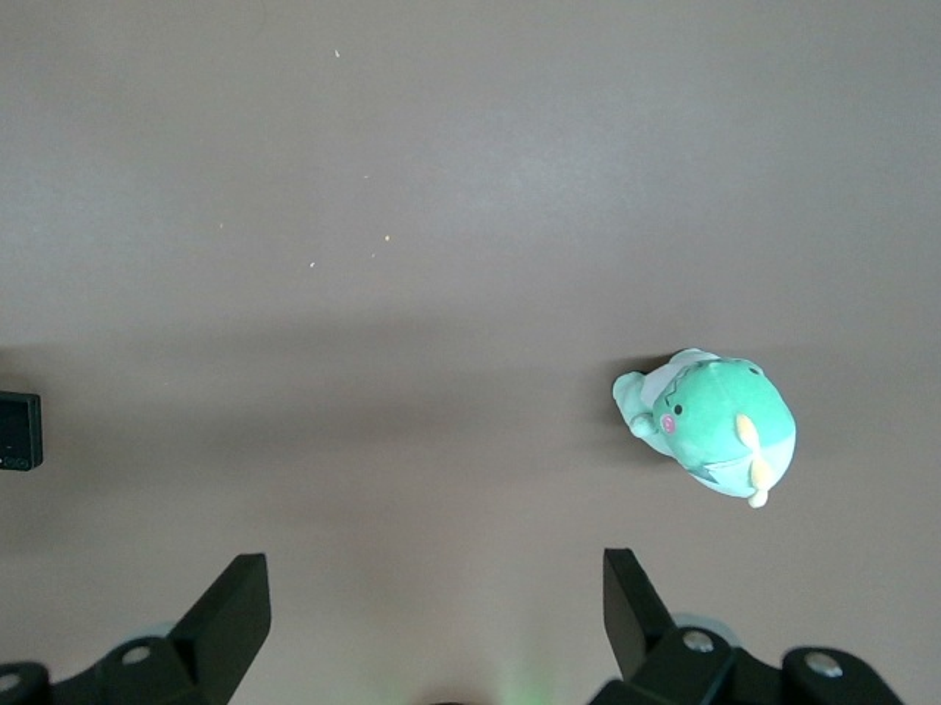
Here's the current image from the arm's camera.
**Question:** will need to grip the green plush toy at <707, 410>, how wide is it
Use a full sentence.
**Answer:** The green plush toy at <707, 410> is approximately 9.6 cm in width.

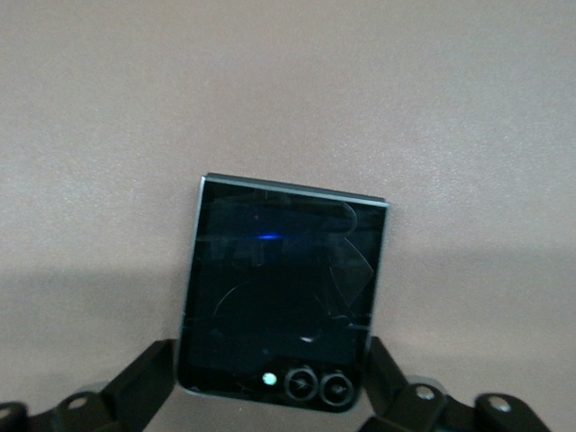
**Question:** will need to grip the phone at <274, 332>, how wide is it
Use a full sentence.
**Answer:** The phone at <274, 332> is approximately 6.9 cm in width.

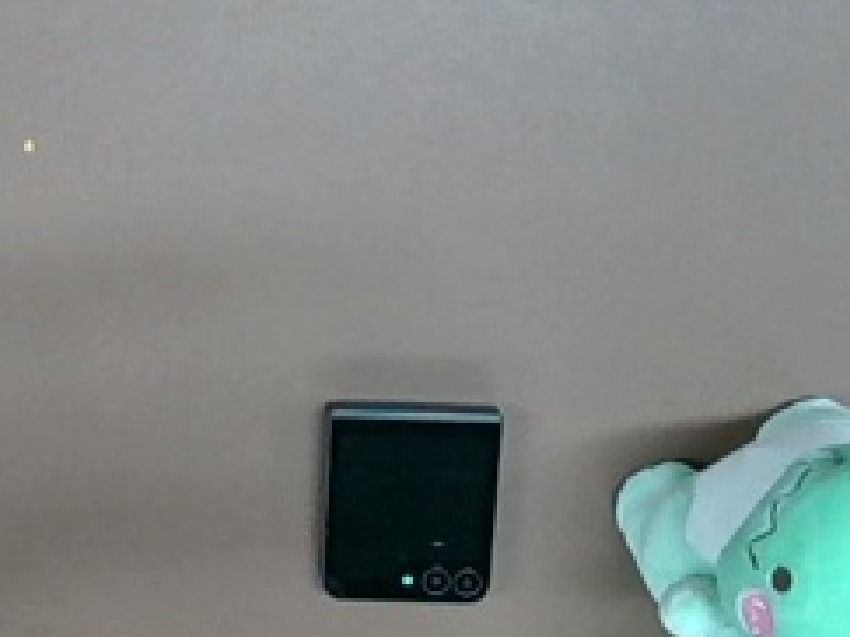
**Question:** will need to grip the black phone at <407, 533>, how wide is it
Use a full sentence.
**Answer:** The black phone at <407, 533> is approximately 6.9 cm in width.

